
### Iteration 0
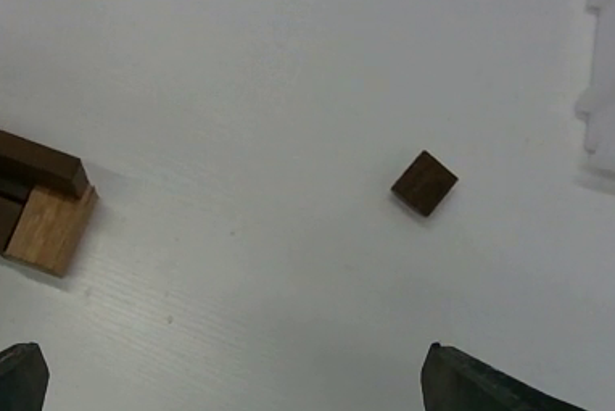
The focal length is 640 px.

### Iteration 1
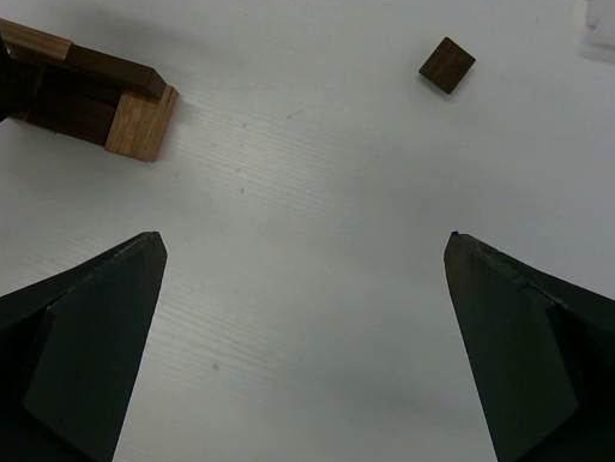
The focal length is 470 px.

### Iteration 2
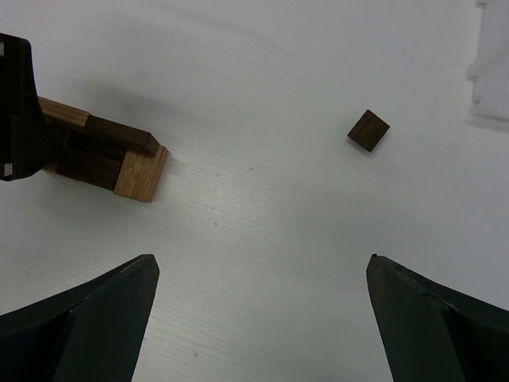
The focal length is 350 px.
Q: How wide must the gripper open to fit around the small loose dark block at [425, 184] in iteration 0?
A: About 1.2 inches.
